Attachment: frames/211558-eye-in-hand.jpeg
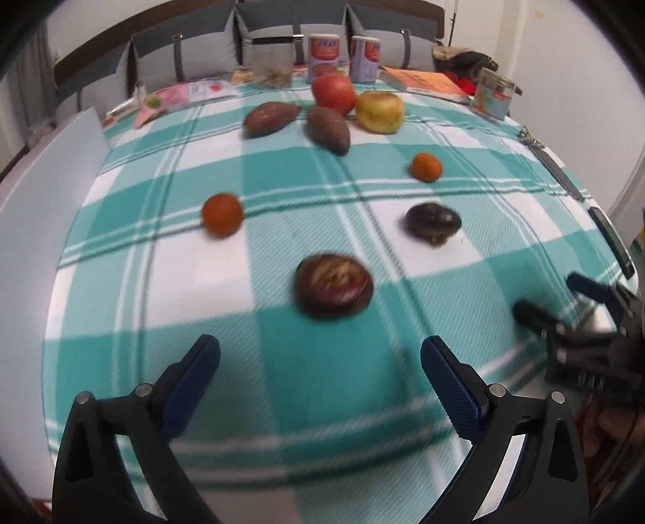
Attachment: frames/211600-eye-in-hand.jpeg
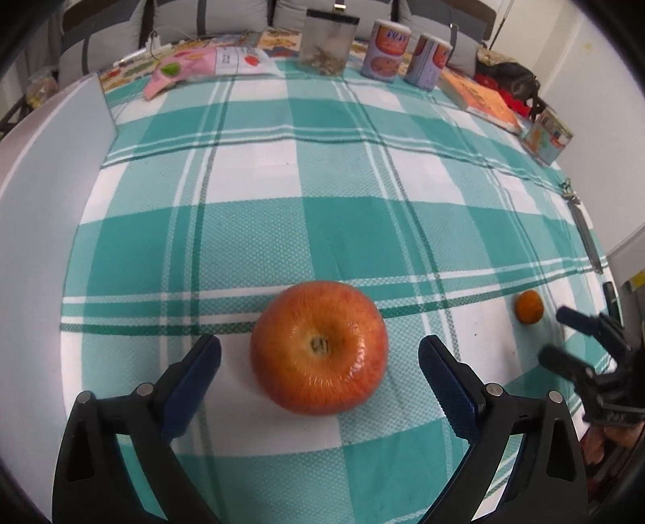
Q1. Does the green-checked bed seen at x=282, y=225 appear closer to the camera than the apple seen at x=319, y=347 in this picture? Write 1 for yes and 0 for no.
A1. 0

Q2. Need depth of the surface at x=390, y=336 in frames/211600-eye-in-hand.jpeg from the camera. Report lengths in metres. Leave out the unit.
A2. 0.153

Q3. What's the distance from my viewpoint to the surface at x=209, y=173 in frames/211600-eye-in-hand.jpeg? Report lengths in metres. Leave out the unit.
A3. 0.191

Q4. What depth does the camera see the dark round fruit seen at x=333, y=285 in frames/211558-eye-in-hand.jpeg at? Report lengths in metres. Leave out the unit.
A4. 0.127

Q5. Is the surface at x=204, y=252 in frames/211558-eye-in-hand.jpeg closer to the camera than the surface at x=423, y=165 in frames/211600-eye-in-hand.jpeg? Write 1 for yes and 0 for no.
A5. 1

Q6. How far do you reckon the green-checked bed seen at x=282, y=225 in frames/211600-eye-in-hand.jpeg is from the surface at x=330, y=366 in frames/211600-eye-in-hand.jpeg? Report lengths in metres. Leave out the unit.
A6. 0.114

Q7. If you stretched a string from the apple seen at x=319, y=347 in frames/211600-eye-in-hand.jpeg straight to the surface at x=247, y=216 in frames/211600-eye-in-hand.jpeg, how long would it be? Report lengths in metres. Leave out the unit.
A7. 0.120

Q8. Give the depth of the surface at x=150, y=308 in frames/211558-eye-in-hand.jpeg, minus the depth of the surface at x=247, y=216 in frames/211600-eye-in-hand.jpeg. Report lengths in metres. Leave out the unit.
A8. -0.040

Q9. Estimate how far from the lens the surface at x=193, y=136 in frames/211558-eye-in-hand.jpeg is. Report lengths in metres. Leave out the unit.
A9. 0.277

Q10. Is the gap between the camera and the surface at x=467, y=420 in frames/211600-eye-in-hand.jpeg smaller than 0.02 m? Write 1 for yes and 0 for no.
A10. 0

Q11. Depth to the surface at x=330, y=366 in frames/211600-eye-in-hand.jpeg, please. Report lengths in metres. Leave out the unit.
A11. 0.092

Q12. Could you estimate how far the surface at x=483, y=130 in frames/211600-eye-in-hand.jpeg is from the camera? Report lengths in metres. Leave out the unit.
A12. 0.336

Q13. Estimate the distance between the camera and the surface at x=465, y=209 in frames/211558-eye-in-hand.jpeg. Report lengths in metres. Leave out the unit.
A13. 0.200

